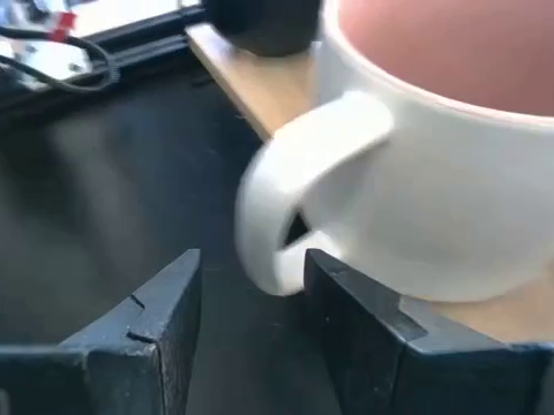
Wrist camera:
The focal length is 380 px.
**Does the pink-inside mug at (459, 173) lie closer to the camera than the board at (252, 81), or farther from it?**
closer

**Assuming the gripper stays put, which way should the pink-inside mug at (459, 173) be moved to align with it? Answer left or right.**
left

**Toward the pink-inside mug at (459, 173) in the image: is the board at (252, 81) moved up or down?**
down

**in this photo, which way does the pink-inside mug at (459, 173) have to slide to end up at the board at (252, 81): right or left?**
left

